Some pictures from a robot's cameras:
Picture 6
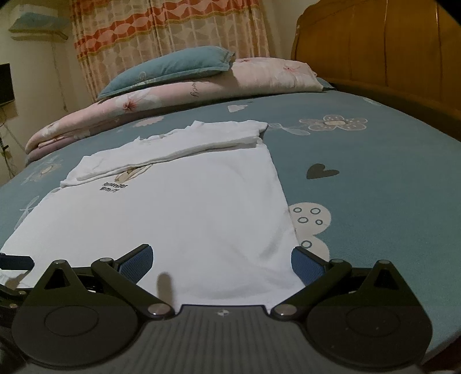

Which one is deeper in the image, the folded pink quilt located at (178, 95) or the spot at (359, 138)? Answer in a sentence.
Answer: Comparing how far the spot at (359, 138) and the folded pink quilt located at (178, 95) are from the camera, the farther is the folded pink quilt located at (178, 95).
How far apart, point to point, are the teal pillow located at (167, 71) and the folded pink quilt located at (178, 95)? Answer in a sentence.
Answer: A straight line from the teal pillow located at (167, 71) to the folded pink quilt located at (178, 95) would be 14.6 centimetres long.
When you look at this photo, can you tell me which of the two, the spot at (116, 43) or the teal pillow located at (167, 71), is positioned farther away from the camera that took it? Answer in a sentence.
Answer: In this photo, of the spot at (116, 43) and the teal pillow located at (167, 71), the more distant one is the spot at (116, 43).
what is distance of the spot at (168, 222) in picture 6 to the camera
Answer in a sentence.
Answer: The photo places the spot at (168, 222) in picture 6 at a depth of 21.3 centimetres.
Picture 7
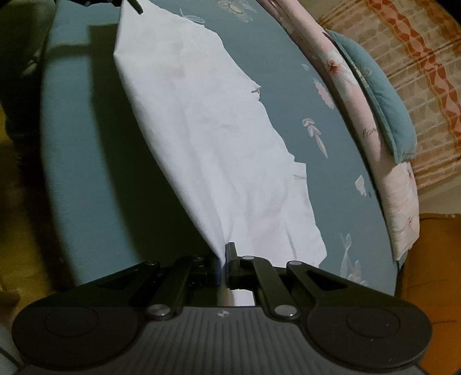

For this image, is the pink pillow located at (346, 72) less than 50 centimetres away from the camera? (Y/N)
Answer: N
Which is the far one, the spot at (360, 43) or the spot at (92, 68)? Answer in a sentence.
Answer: Between the spot at (360, 43) and the spot at (92, 68), the object deeper in the scene is the spot at (360, 43).
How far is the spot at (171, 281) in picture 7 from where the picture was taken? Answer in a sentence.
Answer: The z-distance from the camera to the spot at (171, 281) in picture 7 is 7.6 centimetres.
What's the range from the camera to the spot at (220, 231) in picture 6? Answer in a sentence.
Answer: Relative to the camera, the spot at (220, 231) in picture 6 sits at a depth of 18.9 centimetres.
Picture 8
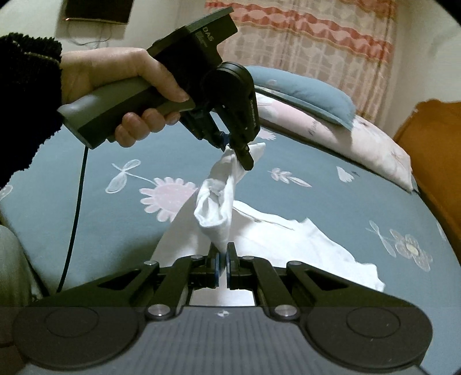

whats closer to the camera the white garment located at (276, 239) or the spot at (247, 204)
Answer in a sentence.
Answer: Of the white garment located at (276, 239) and the spot at (247, 204), the camera is closer to the white garment located at (276, 239).
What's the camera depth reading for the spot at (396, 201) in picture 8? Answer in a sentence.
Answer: The depth at the spot at (396, 201) in picture 8 is 60.2 centimetres.
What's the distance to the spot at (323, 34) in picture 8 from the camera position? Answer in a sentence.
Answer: From the lens, the spot at (323, 34) in picture 8 is about 167.8 centimetres away.
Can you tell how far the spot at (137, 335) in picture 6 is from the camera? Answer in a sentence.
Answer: The depth at the spot at (137, 335) in picture 6 is 4.3 centimetres.
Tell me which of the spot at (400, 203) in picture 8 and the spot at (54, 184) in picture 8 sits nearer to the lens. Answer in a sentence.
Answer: For the spot at (400, 203) in picture 8 versus the spot at (54, 184) in picture 8, closer to the camera is the spot at (54, 184) in picture 8.
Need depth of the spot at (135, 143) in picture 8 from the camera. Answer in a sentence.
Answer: The spot at (135, 143) in picture 8 appears at a camera distance of 55.3 centimetres.
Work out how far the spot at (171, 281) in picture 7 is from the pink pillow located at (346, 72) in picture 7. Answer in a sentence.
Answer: The distance of the spot at (171, 281) in picture 7 from the pink pillow located at (346, 72) in picture 7 is about 103.4 centimetres.
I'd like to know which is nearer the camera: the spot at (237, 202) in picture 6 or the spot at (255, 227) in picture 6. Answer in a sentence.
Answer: The nearer to the camera, of the spot at (237, 202) in picture 6 and the spot at (255, 227) in picture 6, is the spot at (255, 227) in picture 6.
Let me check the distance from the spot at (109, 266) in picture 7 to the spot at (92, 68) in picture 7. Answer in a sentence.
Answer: The spot at (109, 266) in picture 7 and the spot at (92, 68) in picture 7 sit about 21.8 centimetres from each other.
